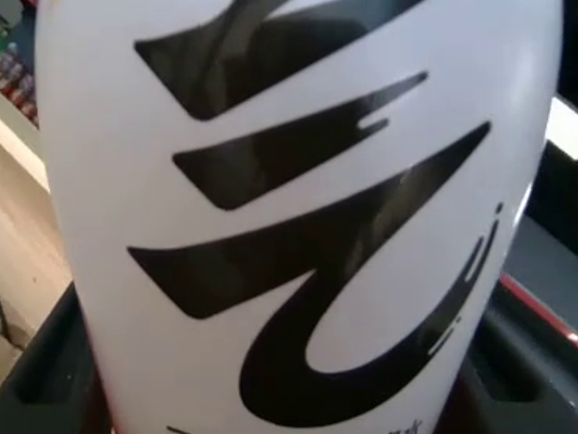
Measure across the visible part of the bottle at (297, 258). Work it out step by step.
Actual size ≈ 5.8 cm
Opposite edges: (69, 258), (503, 258)
Apparent size = 503 − 69 = 434 px
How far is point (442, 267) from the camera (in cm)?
6.2
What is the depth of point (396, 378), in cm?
6.9
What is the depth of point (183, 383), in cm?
7.0
